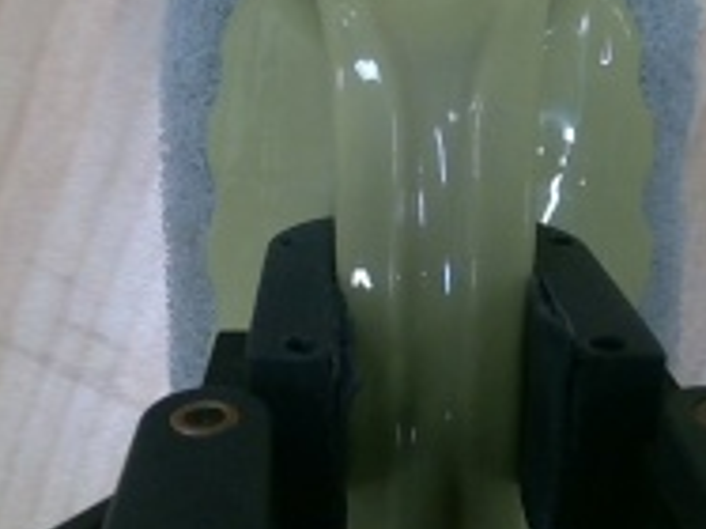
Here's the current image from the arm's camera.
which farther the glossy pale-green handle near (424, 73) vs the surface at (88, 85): The surface at (88, 85)
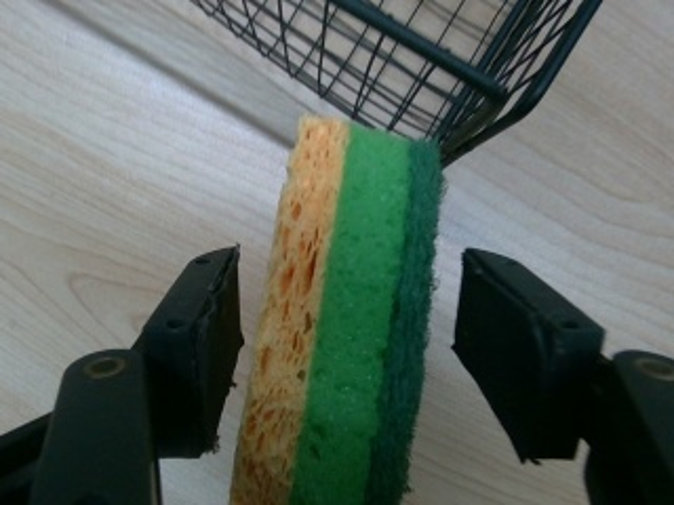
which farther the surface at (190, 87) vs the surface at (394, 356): The surface at (190, 87)
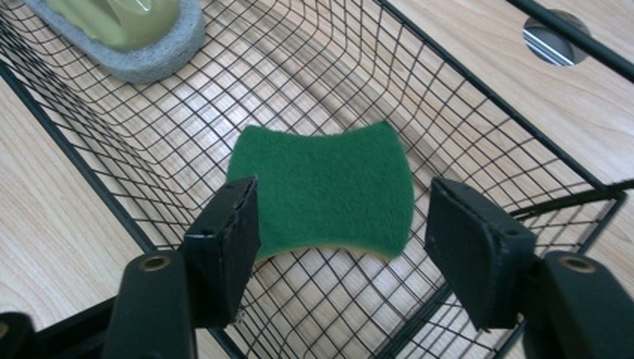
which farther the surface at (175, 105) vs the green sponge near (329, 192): The surface at (175, 105)
